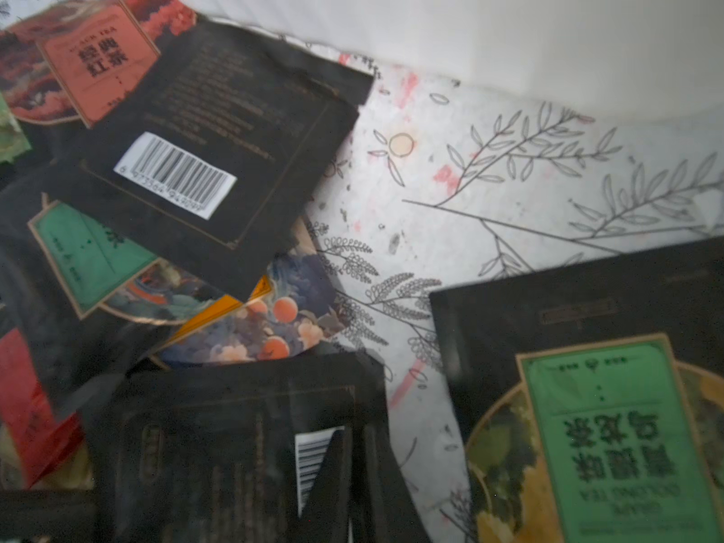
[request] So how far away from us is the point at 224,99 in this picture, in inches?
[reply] Around 4.2 inches
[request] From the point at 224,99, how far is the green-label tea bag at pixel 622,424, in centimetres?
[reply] Around 15.2 centimetres
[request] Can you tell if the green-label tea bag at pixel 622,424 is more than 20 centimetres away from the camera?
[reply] No
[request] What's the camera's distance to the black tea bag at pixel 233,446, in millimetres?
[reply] Around 92 millimetres
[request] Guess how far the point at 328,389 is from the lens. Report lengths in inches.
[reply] Around 3.8 inches
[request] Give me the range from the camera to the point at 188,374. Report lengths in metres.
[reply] Around 0.097 metres
